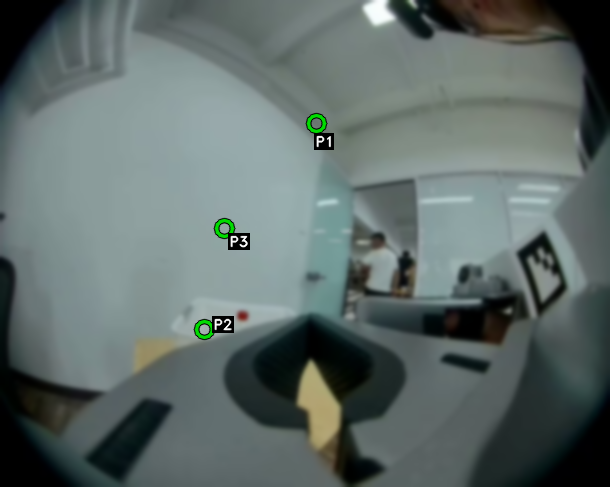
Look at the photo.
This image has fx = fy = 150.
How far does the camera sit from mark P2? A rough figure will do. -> About 45 cm.
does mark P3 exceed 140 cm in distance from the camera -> No
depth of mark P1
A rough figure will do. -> Estimated at 192 cm.
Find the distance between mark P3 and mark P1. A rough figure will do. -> It comes to 213 cm.
